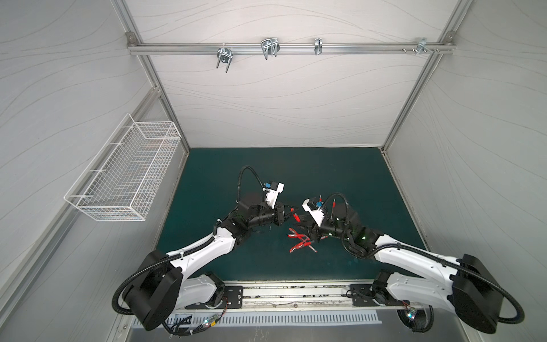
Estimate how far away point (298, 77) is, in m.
0.934
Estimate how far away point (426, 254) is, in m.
0.496
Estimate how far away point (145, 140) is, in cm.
82.3
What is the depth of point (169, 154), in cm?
75.0
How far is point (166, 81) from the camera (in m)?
0.944
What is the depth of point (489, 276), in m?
0.446
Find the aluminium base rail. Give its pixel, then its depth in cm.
(264, 297), 76.3 cm
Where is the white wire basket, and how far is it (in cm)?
(120, 183), 69.0 cm
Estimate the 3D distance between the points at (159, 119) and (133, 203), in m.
0.576
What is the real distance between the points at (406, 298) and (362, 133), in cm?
83.3
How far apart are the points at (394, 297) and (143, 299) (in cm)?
67.3
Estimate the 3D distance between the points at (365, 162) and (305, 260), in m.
0.665
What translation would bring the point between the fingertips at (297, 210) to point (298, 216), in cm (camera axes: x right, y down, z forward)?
0.6, 2.2, 0.1
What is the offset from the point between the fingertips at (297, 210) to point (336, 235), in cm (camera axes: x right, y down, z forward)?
11.7, 6.0, -9.8
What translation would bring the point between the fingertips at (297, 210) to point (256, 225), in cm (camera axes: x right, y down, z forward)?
-13.9, 3.2, -8.4
